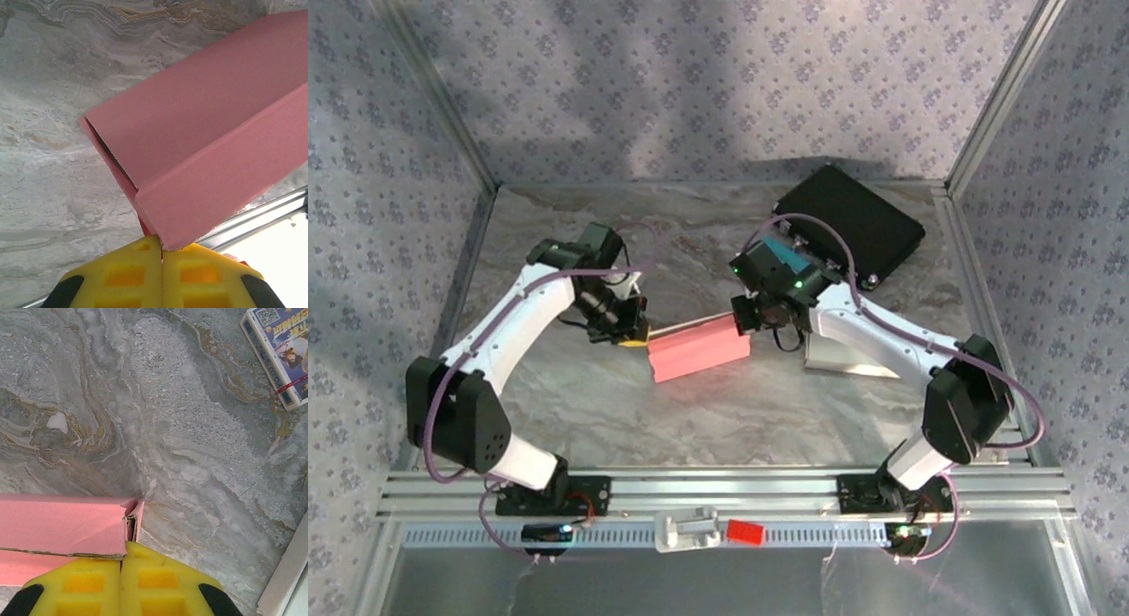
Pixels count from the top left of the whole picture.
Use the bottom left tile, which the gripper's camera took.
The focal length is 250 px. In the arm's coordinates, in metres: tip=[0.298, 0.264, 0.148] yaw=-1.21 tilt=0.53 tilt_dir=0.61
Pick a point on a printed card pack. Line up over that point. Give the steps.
Printed card pack: pixel (287, 353)
Going straight down, the gripper lands at: (141, 512)
Offset right in the image ≈ 0.119 m
Offset up in the image ≈ 0.126 m
Image right, in the arm's axes = (cos(yaw), sin(yaw)) = (cos(-1.21), sin(-1.21)) = (0.353, -0.936)
Image up, in the arm's axes = (-sin(yaw), cos(yaw)) = (0.936, 0.353)
Move = offset right × image right + offset up × image up = 0.119 × (0.353, -0.936) + 0.126 × (0.936, 0.353) = (0.160, -0.067) m
New position = tip + move = (0.298, 0.264) + (0.160, -0.067) = (0.458, 0.197) m
Length of the move = √(0.160² + (-0.067)²) = 0.173 m
Already lined up (within 0.02 m)? 0.173 ≥ 0.02, so no
